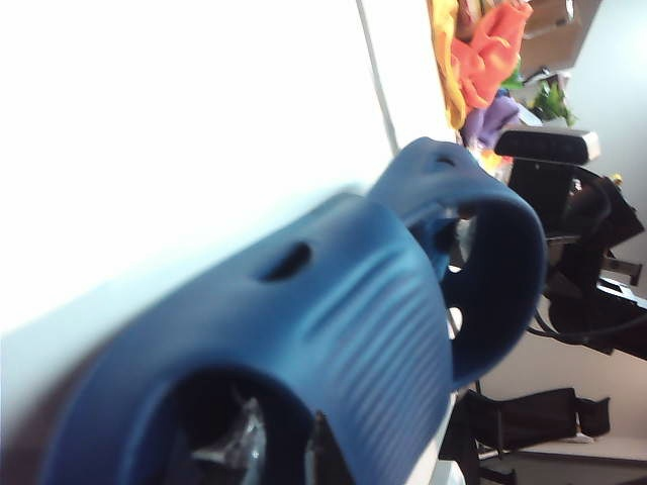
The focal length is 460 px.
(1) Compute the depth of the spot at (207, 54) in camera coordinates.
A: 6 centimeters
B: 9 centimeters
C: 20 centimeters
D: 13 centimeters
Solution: C: 20 centimeters
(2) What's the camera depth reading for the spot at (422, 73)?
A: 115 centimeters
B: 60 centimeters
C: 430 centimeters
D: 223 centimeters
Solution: B: 60 centimeters
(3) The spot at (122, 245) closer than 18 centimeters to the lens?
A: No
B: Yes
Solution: B: Yes
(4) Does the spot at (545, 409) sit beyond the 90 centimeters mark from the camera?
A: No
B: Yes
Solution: B: Yes
